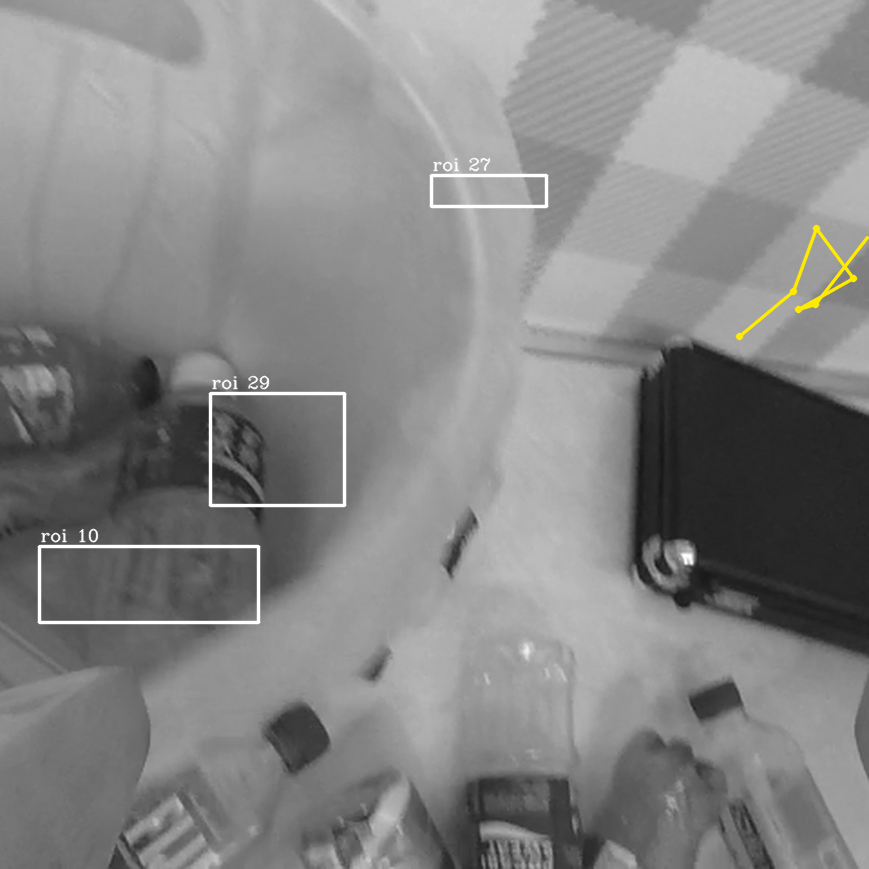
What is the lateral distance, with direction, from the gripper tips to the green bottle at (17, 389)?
0.209 metres to the left
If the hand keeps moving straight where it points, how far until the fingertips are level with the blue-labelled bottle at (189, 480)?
0.194 metres
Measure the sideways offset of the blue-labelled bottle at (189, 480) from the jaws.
0.130 metres to the left
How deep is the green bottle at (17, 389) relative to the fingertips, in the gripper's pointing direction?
0.218 metres
